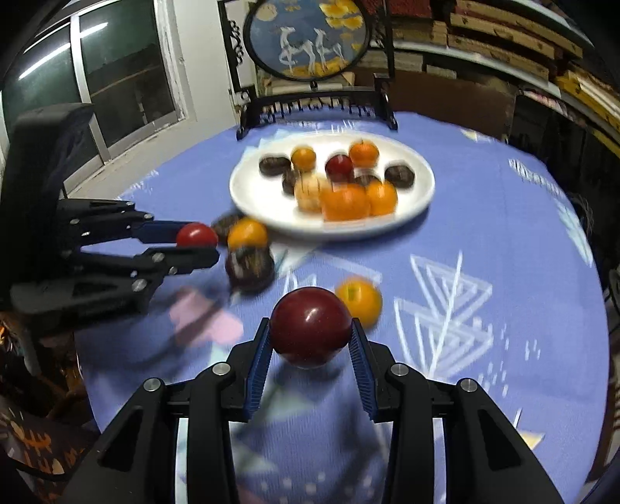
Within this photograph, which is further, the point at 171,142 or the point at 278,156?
the point at 171,142

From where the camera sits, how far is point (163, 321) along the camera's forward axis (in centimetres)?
18.3

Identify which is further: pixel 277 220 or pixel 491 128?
pixel 491 128

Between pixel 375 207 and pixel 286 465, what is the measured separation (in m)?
0.225

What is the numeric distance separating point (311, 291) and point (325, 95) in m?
0.567

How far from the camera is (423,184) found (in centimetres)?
25.1

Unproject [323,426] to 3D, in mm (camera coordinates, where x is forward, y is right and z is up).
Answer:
(122, 7, -100)

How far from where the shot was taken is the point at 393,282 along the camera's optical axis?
193 millimetres

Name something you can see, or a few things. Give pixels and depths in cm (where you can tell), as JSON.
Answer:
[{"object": "dark red fruit", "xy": [310, 325], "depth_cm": 9.9}, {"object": "black stand", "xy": [305, 39]}, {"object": "loose yellow-orange fruit", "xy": [358, 301], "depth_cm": 14.9}, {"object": "blue patterned tablecloth", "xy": [504, 271], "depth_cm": 18.1}, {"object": "plate", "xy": [255, 202]}]

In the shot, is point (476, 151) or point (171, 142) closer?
point (476, 151)

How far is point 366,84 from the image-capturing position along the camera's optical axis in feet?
3.250

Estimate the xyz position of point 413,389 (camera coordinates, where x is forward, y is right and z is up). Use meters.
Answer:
(0.062, 0.032, -0.039)

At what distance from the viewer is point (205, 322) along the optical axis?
0.597 ft

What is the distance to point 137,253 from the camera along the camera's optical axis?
255 millimetres

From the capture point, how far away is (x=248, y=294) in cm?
19.8

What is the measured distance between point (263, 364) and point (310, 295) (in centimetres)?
3.7

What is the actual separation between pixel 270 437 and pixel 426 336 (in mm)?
128

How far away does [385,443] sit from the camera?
4.31 inches
